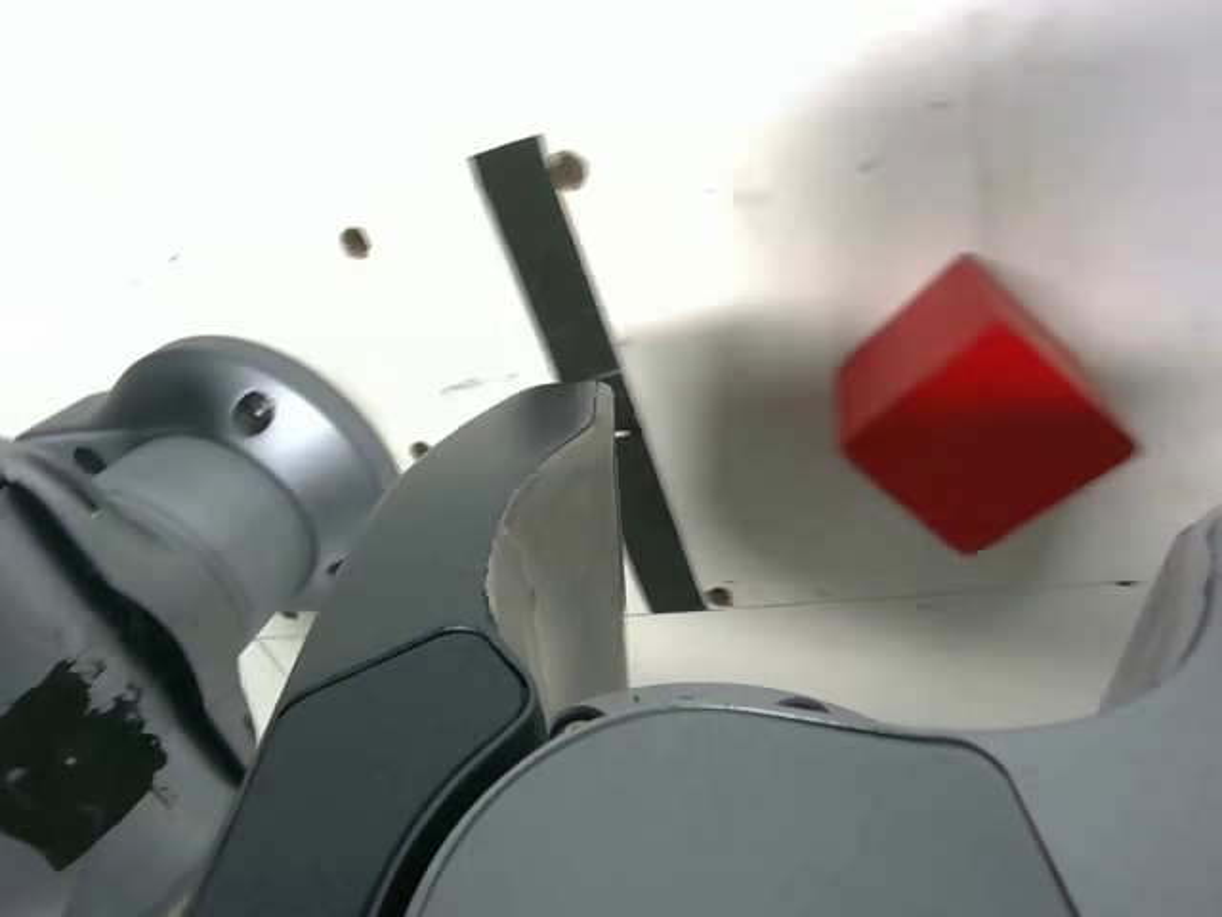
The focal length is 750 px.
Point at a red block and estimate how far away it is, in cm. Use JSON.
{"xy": [974, 415], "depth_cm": 14.3}
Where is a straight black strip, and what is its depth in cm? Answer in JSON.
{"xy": [510, 172], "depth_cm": 18.0}
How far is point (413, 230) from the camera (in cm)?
19.4
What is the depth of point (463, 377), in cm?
21.5
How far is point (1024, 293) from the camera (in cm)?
16.7
